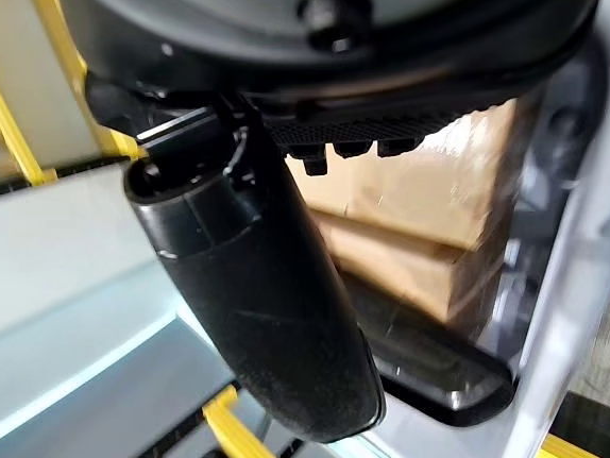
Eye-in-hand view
- Determine whether the surface at (x=274, y=242) or the surface at (x=579, y=250) is closer to the camera.
- The surface at (x=274, y=242), I think.
- Need depth of the surface at (x=382, y=218) from the camera.
- I'd estimate 352 mm.
- Is the surface at (x=249, y=348) less than 92 mm away from where the picture was taken? Yes or no?
- yes
- For the log: distance between the surface at (x=382, y=218) and the surface at (x=249, y=348)?
- Approximately 302 mm.
- Looking at this photo, what's the depth of the surface at (x=300, y=138)?
- The surface at (x=300, y=138) sits about 76 mm away.
